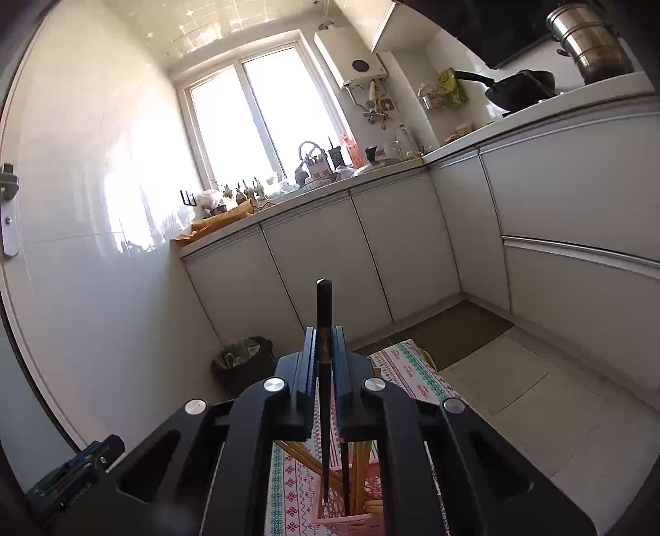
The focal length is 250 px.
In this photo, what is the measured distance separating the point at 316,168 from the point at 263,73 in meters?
0.959

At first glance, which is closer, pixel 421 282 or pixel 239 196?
pixel 421 282

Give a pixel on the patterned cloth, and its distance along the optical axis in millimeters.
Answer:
[408,367], 473 millimeters

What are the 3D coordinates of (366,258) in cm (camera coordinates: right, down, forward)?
(17.8, -6.0, 106.9)

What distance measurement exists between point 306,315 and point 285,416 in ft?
3.394

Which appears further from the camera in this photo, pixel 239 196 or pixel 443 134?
pixel 239 196

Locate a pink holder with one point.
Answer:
[351,520]

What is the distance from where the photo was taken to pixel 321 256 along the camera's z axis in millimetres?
1050

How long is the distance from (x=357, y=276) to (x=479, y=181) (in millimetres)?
627

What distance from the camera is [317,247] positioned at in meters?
1.042

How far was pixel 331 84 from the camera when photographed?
1.378 m

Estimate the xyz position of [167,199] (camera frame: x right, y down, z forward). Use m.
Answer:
(-0.749, -0.350, 1.006)

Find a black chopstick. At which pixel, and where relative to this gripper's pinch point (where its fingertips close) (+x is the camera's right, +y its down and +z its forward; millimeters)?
[324, 313], offset (-1, -18, -15)

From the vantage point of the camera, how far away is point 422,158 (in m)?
0.990

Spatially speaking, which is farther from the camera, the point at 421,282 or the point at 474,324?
the point at 421,282

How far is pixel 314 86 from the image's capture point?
4.868 feet

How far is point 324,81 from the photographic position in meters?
1.403

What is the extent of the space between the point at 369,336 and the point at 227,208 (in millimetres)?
1160

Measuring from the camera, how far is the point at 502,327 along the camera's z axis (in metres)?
0.847

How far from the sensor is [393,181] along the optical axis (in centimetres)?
101.7
